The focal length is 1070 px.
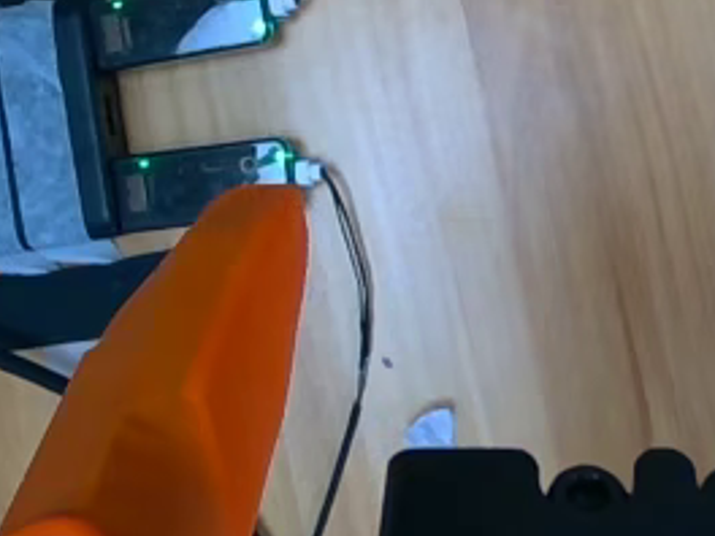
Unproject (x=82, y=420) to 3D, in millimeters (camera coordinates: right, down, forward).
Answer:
(-25, 14, 106)

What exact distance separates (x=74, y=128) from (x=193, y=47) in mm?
42

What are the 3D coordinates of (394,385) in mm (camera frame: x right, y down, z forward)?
(12, 36, 340)

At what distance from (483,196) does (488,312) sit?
0.036m

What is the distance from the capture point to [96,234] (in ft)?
1.095

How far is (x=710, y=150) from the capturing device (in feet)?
1.030

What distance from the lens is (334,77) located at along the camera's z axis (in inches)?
13.12

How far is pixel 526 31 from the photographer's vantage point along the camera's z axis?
32.1cm

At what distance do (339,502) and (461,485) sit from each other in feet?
0.888

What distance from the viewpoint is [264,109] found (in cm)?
33.8

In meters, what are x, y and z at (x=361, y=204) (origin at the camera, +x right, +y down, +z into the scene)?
(0.002, -0.020, 0.336)

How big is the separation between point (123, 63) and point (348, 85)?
0.068m

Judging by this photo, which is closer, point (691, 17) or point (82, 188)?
point (691, 17)

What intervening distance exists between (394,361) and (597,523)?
0.262 metres

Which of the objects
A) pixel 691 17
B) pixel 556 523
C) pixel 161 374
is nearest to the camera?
pixel 556 523

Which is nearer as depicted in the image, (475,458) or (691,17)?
(475,458)

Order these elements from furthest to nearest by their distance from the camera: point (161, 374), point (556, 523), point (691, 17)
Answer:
point (691, 17), point (161, 374), point (556, 523)

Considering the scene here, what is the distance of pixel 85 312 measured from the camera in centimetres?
35.5

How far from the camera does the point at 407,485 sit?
0.274 feet

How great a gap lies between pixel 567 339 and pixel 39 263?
0.165 metres

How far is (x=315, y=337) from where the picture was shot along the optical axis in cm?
34.3

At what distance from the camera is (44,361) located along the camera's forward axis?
36.1 centimetres

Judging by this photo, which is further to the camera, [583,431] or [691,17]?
[583,431]
